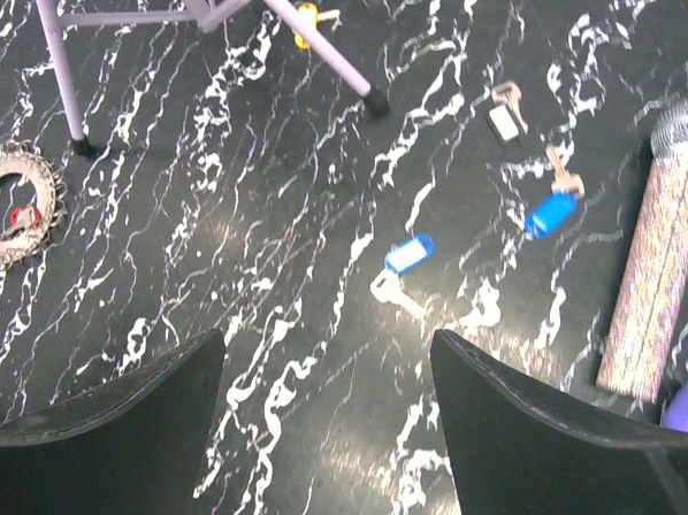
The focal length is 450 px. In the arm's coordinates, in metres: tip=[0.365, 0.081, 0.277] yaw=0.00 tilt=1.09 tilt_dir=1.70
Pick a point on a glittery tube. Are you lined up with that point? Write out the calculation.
Glittery tube: at (660, 252)
Going straight down, the gripper lands at: (403, 363)
Gap right in the image ≈ 0.195 m
Gap up in the image ≈ 0.078 m
Image right, in the arm's axes = (cos(yaw), sin(yaw)) = (cos(0.00), sin(0.00)) = (1.000, 0.000)
Image up, in the arm's axes = (-sin(yaw), cos(yaw)) = (0.000, 1.000)
Move = gap right × image right + gap up × image up = 0.195 × (1.000, 0.000) + 0.078 × (0.000, 1.000) = (0.195, 0.078) m
New position = tip + move = (0.365, 0.081) + (0.195, 0.078) = (0.560, 0.159) m
Length of the move = √(0.195² + 0.078²) = 0.210 m
Lined up (within 0.02 m)? 0.210 ≥ 0.02, so no
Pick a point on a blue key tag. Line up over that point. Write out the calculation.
Blue key tag: at (405, 255)
Going straight down, the gripper lands at: (403, 363)
Gap right in the image ≈ 0.005 m
Gap up in the image ≈ 0.096 m
Image right, in the arm's axes = (cos(yaw), sin(yaw)) = (cos(0.00), sin(0.00)) = (1.000, 0.000)
Image up, in the arm's axes = (-sin(yaw), cos(yaw)) = (0.000, 1.000)
Move = gap right × image right + gap up × image up = 0.005 × (1.000, 0.000) + 0.096 × (0.000, 1.000) = (0.005, 0.096) m
New position = tip + move = (0.365, 0.081) + (0.005, 0.096) = (0.370, 0.177) m
Length of the move = √(0.005² + 0.096²) = 0.096 m
Already lined up (within 0.02 m)? 0.096 ≥ 0.02, so no
